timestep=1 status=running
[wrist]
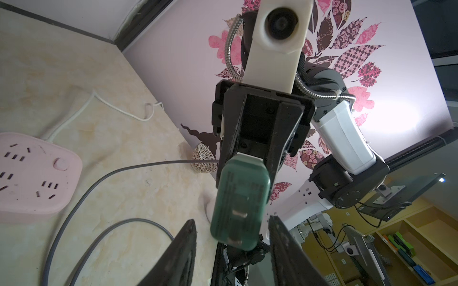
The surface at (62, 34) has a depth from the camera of 40.7 cm.
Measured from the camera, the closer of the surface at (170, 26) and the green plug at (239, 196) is the green plug at (239, 196).
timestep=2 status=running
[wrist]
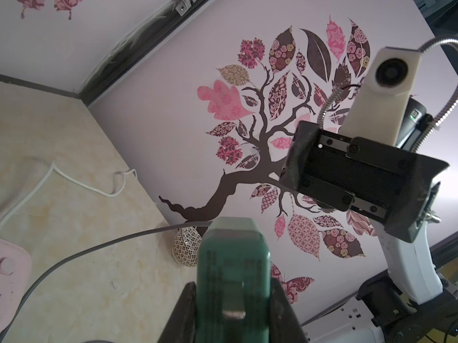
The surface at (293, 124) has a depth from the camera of 70.0 cm.
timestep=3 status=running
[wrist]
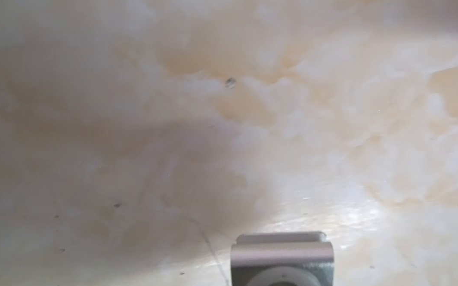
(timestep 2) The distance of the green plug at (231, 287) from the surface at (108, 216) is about 48.3 cm.
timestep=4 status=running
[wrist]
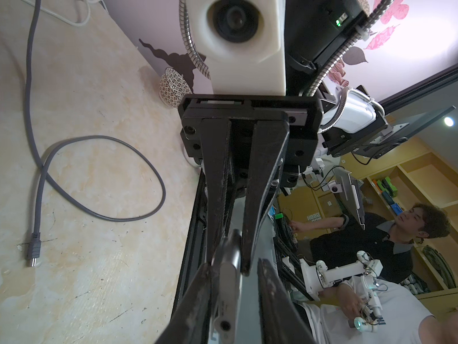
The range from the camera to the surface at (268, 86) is 12.7 cm.
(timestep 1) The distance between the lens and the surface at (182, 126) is 73.0 cm.
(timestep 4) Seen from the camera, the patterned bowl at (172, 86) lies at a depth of 52.9 cm.
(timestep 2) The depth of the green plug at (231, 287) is 7.7 cm.
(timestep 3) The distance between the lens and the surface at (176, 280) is 13.2 cm.
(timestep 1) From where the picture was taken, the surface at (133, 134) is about 42.9 cm away.
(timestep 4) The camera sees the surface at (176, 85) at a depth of 55.4 cm.
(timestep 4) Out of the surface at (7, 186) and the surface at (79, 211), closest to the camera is the surface at (7, 186).
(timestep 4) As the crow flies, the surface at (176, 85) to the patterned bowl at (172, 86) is 2.8 cm.
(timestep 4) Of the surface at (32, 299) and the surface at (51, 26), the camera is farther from the surface at (51, 26).
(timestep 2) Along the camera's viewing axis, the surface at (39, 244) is 32.5 cm out.
